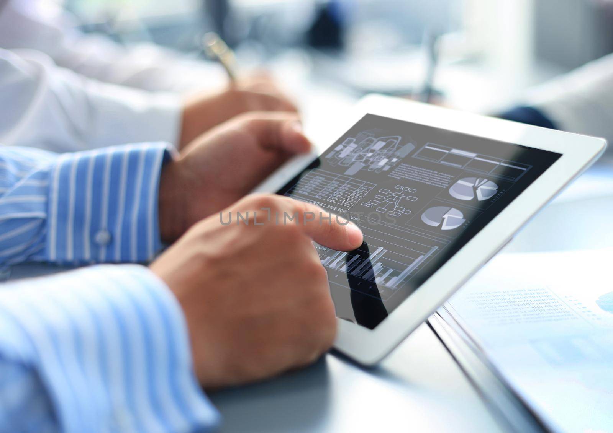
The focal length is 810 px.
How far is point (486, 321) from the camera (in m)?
0.45
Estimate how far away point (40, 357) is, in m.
0.37
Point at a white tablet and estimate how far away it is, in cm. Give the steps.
Position in the image: (422, 206)
Endpoints: (328, 269), (593, 137)
Span in the image = √((593 - 328)² + (269 - 137)²) = 296 px
Actual span ≈ 17.5 cm
Distance from the camera = focal length × actual span / span in the image = 810 × 17.5 / 296 = 47.9 cm
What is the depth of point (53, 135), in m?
0.71
